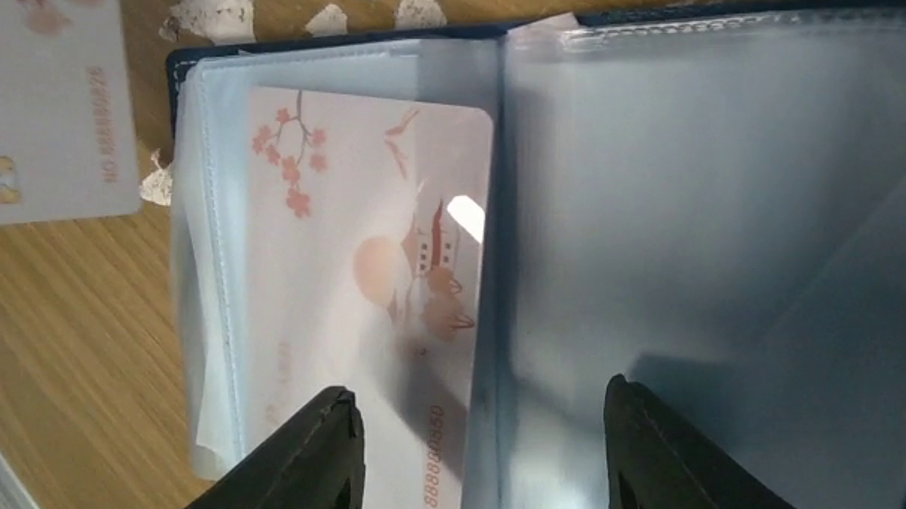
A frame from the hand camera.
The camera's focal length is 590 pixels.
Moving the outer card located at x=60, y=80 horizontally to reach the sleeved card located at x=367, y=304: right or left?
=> right
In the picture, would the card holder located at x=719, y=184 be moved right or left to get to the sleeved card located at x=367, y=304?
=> left
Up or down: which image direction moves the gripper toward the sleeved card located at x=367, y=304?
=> up
